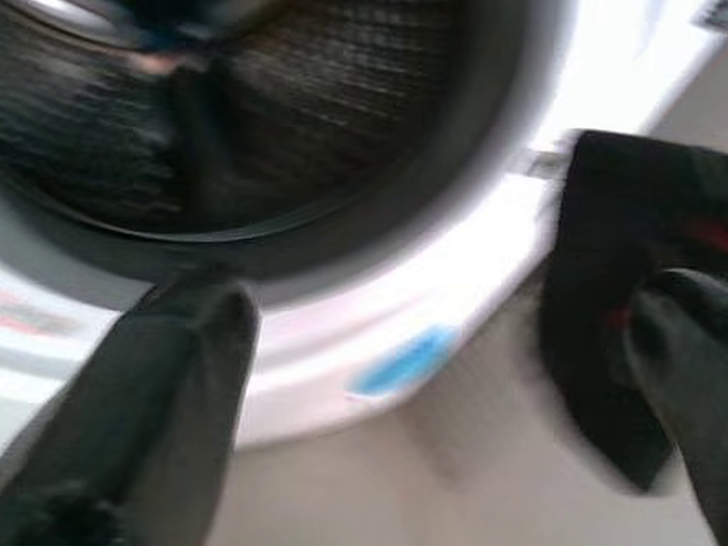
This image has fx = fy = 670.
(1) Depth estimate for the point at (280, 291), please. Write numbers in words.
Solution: Twenty inches
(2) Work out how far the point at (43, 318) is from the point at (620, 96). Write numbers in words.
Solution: Sixteen inches
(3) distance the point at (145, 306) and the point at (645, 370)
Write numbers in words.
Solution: Three inches
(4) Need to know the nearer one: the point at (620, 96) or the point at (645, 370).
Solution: The point at (645, 370)
